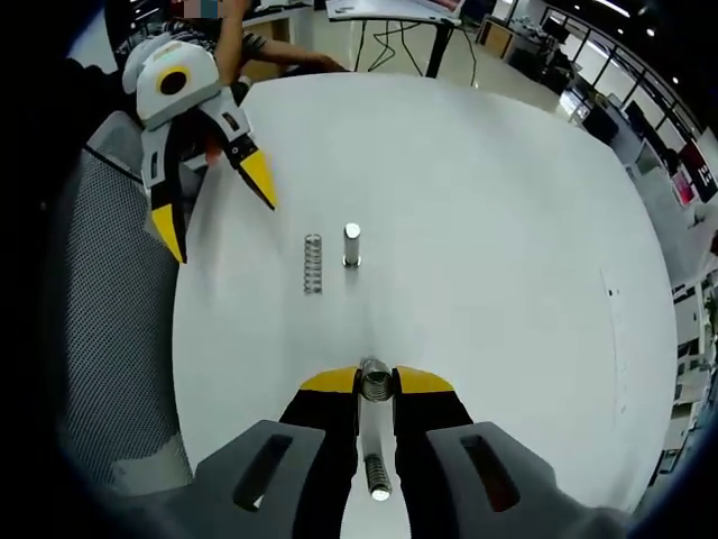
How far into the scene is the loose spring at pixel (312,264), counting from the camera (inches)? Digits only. 8.4
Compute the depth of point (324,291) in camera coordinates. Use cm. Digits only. 20.5
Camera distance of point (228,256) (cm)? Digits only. 21.1
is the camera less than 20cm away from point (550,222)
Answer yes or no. no
